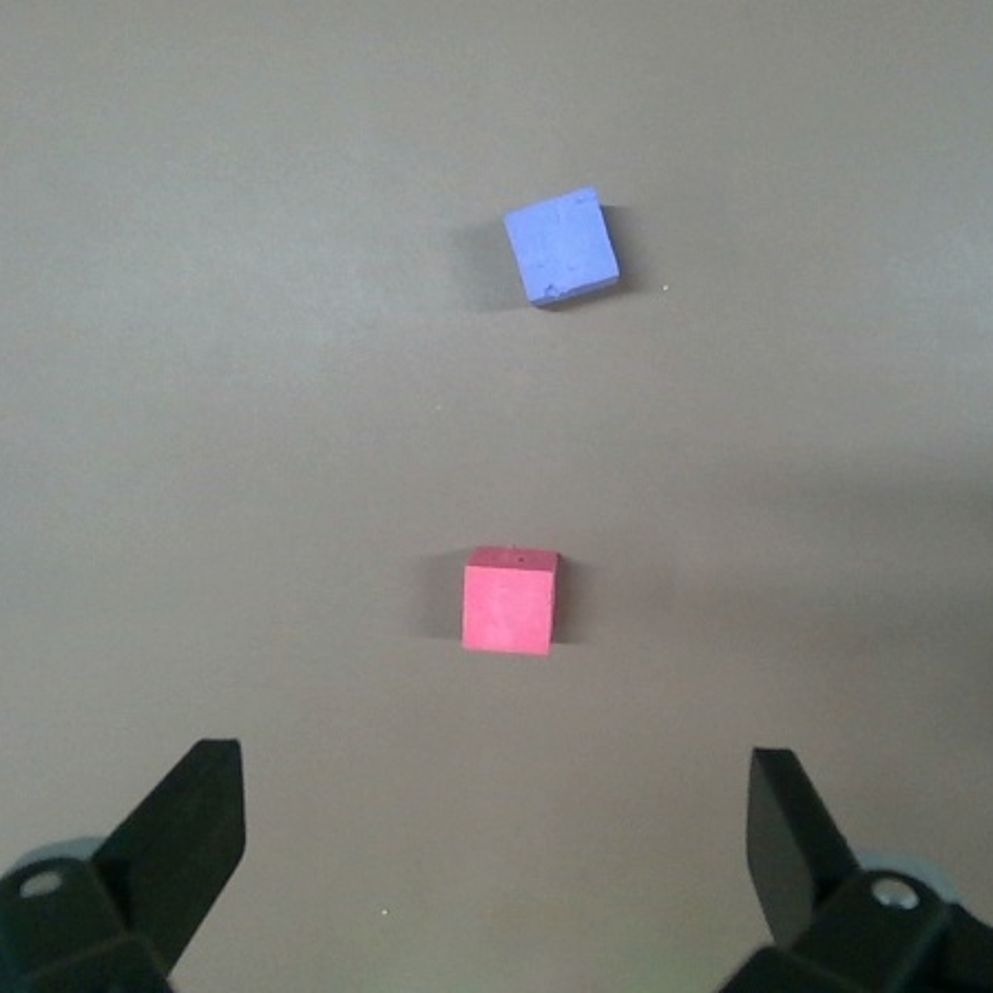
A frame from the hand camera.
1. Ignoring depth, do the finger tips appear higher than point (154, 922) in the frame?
yes
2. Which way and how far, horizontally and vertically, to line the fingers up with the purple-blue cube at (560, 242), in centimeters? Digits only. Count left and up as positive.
[-1.6, 17.5]
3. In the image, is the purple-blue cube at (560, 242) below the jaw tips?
no
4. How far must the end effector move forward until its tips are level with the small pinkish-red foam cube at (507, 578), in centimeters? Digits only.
41.3
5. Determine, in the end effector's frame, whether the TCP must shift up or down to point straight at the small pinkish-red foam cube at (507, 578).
down
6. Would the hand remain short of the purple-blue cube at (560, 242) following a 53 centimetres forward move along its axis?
no
